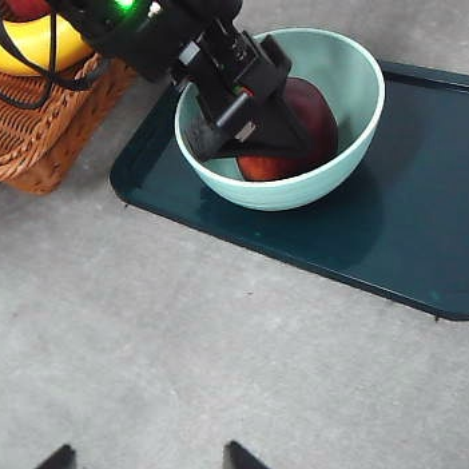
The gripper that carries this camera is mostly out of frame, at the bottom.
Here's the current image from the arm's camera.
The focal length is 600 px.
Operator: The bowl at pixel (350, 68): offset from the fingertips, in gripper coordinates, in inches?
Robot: right by 4.7 inches, then up by 3.2 inches, then forward by 11.1 inches
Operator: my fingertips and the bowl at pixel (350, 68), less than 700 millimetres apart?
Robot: yes
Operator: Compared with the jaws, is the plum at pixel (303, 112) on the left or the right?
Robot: right
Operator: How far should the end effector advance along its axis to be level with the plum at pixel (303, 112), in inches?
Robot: about 10.1 inches
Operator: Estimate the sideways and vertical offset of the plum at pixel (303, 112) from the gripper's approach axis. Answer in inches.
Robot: right by 3.5 inches, then up by 2.2 inches
